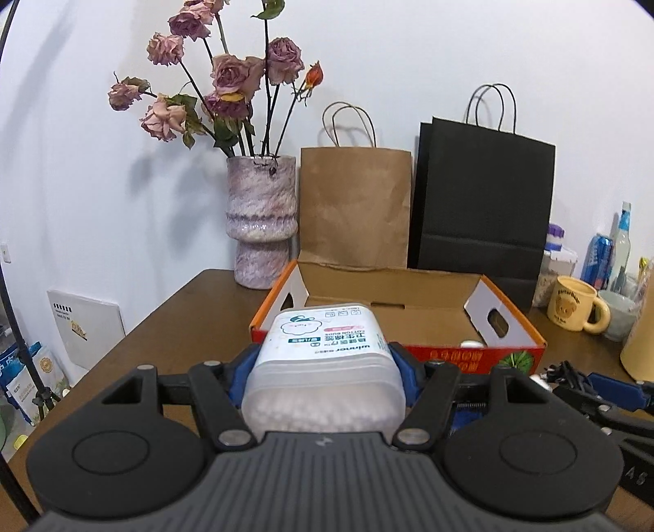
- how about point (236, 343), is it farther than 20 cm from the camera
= yep
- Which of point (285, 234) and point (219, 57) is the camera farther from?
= point (285, 234)
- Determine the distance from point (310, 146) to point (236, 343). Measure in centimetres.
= 39.6
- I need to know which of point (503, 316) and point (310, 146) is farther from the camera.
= point (310, 146)
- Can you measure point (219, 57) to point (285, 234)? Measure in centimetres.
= 31.4
